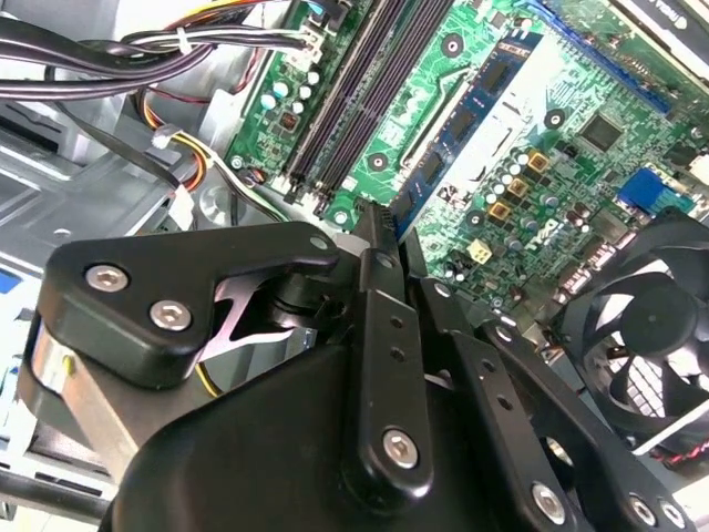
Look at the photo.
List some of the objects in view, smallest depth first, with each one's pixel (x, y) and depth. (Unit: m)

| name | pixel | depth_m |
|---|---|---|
| black cable bundle | [140, 60] | 0.185 |
| black cooling fan | [647, 310] | 0.212 |
| green motherboard | [604, 133] | 0.256 |

